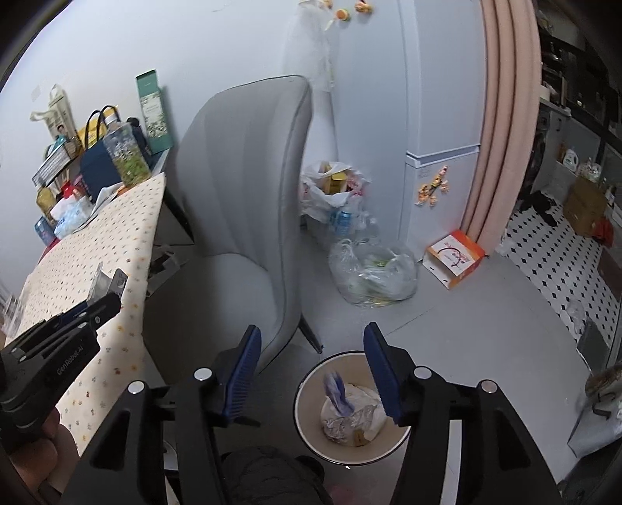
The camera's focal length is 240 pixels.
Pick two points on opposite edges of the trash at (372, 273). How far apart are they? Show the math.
True size ~ 27.7 cm
Edges: (371, 306), (374, 241)
Size in pixels = sqrt((374 - 371)**2 + (306 - 241)**2) = 65 px
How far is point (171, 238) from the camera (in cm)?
105.5
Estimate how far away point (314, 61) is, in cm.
74.1
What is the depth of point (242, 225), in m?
0.604
